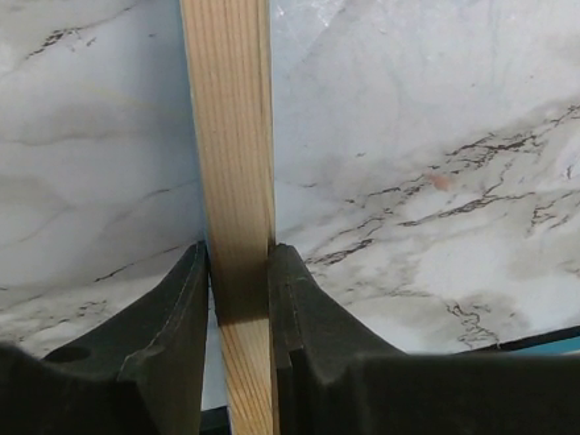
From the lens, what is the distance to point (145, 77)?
11.6cm

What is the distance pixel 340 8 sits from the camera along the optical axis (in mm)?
119

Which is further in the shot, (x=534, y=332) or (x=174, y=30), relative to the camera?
(x=534, y=332)

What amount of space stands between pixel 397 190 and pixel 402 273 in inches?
1.45

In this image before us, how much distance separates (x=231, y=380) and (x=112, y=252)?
0.055 m

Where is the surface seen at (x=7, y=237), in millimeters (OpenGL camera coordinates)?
(-74, -5, -131)

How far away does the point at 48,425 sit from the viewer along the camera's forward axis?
37mm

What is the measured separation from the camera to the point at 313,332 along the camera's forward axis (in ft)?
0.277

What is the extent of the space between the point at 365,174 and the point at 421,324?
0.079 metres

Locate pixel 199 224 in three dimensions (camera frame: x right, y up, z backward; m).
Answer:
(-0.026, -0.002, -0.145)

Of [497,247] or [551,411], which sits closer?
[551,411]

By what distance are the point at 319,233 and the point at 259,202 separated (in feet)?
0.133

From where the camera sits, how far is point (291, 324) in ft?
0.289

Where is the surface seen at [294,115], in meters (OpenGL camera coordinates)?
(0.001, 0.026, -0.132)

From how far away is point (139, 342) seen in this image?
80mm

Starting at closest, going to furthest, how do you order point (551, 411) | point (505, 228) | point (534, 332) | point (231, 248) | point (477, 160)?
1. point (551, 411)
2. point (231, 248)
3. point (477, 160)
4. point (505, 228)
5. point (534, 332)

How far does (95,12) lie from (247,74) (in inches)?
1.38

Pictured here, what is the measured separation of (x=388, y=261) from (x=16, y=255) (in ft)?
0.372

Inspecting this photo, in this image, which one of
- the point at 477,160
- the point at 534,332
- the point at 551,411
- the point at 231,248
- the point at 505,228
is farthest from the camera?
the point at 534,332

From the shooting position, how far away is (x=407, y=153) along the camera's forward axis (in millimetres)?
150

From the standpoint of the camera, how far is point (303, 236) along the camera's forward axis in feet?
0.519

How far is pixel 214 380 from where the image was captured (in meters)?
0.190
